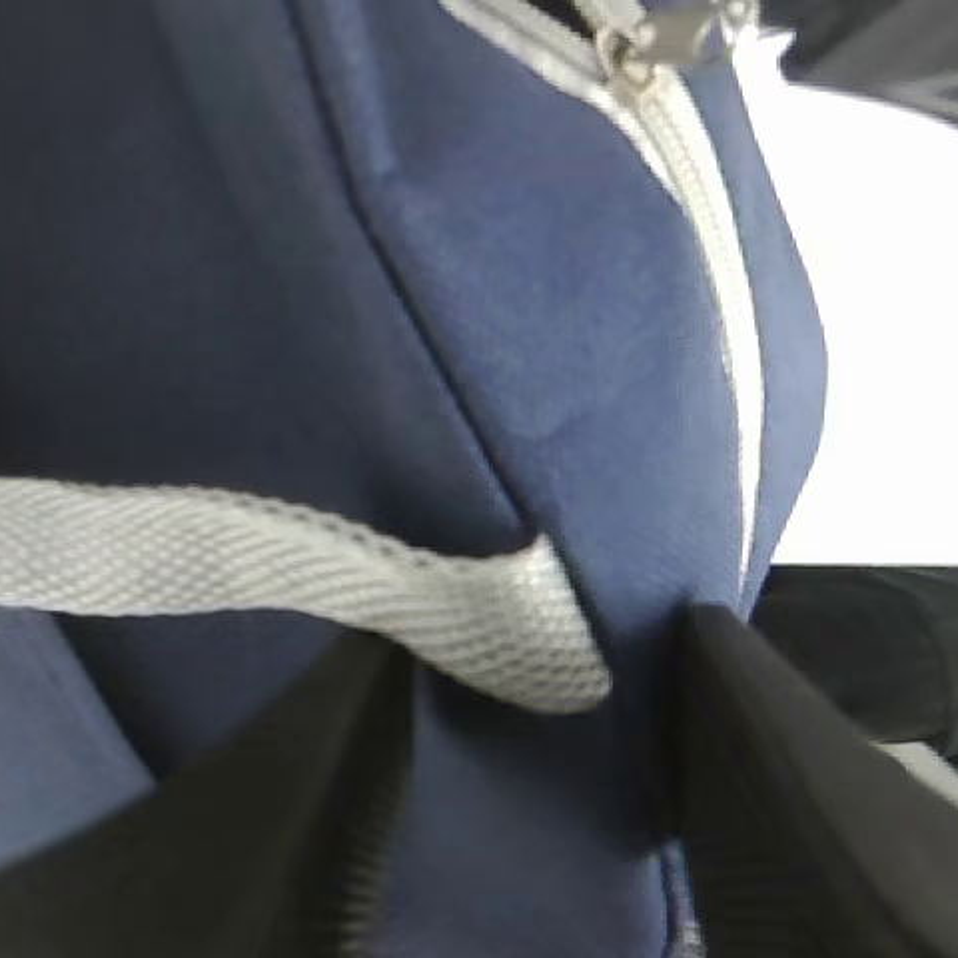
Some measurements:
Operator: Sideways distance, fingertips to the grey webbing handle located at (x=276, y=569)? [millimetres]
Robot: Left by 30 mm
